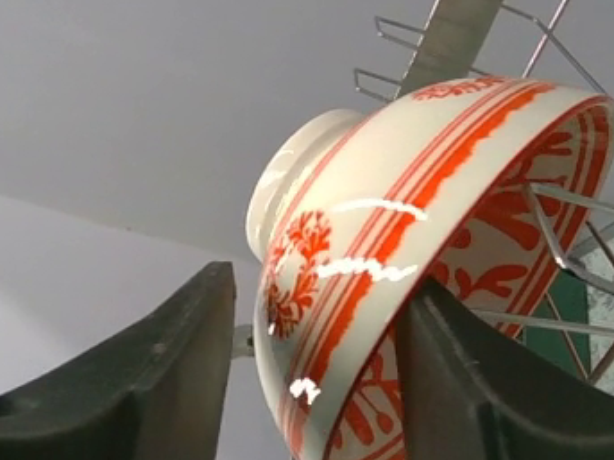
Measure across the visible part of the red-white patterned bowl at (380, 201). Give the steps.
Actual span ~ 8.2 cm
Edge pixels: (266, 397), (530, 81)
Span in pixels = sqrt((530 - 266)**2 + (397 - 81)**2) = 412 px
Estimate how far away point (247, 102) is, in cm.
72.7
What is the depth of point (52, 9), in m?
0.667
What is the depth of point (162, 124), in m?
0.787
